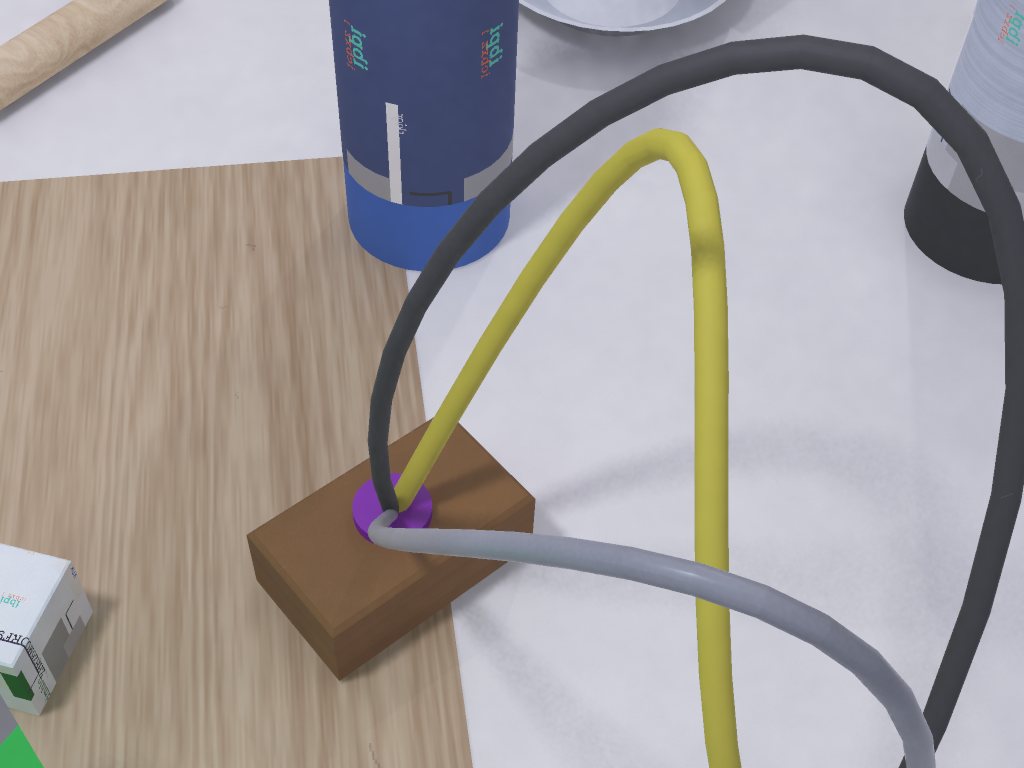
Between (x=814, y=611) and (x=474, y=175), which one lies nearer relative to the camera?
(x=814, y=611)

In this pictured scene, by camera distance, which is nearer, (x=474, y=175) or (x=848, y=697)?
(x=848, y=697)

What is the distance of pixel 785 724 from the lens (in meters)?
0.47

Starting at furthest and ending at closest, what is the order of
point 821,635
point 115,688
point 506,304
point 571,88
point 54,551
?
point 571,88, point 54,551, point 115,688, point 506,304, point 821,635

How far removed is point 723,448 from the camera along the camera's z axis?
309 millimetres

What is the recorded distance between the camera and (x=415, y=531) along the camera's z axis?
25.2 centimetres

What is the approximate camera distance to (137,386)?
0.56 meters

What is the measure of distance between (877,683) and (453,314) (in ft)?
1.38

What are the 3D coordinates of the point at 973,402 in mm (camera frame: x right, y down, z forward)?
(196, 8, 567)

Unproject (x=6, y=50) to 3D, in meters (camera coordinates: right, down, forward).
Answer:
(-0.248, -0.164, 0.654)

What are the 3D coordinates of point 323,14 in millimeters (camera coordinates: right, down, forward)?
(-102, -201, 724)

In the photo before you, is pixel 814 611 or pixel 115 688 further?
pixel 115 688

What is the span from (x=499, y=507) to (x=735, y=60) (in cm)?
25.9

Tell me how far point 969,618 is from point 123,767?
0.29 metres

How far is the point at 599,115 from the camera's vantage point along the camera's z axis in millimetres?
270

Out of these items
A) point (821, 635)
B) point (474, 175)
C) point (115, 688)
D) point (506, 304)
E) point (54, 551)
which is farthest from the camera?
point (474, 175)

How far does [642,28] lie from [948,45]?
6.86 inches

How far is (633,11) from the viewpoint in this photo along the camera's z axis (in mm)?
728

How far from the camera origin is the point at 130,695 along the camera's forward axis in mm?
470

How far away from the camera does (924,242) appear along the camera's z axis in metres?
0.62

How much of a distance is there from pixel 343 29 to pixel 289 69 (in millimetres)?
182

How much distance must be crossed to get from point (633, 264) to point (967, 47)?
16.9 cm

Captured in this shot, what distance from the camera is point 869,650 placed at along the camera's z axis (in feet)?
0.59
